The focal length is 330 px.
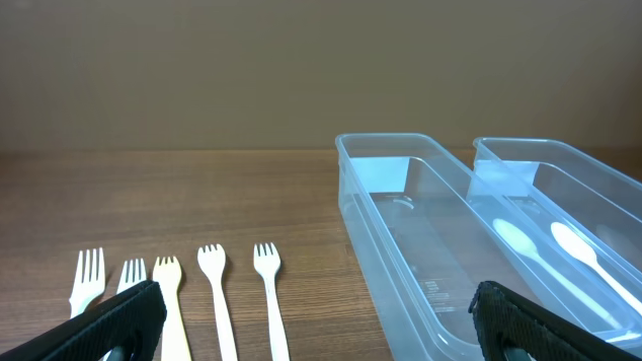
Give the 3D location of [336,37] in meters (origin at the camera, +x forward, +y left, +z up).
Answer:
(0.542, -0.026, 0.237)

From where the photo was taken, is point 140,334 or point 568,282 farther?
point 568,282

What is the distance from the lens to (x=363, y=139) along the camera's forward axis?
1.430ft

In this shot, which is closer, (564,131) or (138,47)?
(138,47)

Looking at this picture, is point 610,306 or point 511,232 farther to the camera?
point 511,232

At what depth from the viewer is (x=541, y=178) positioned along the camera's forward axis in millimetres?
471

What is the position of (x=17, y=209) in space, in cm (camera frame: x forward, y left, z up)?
(42.7, 39.8, -3.8)

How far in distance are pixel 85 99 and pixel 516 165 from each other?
2.267ft

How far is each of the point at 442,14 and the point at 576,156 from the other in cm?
30.3

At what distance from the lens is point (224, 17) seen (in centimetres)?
50.8

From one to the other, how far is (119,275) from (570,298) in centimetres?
41.1

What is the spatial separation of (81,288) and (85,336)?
0.32 metres

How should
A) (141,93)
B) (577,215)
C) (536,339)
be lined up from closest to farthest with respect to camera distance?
(536,339)
(577,215)
(141,93)

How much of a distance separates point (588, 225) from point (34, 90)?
839 mm

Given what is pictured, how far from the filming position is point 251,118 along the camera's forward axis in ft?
1.96

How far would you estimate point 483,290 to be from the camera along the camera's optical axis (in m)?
0.09

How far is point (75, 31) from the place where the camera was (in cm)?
49.5

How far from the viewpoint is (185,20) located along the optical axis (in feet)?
1.65

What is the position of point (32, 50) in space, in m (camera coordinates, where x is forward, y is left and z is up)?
(0.502, 0.444, 0.201)

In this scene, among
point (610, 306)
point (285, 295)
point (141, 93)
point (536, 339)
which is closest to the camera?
point (536, 339)

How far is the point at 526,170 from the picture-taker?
47.1cm

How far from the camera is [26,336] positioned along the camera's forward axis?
272 millimetres

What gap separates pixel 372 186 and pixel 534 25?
41.9 cm
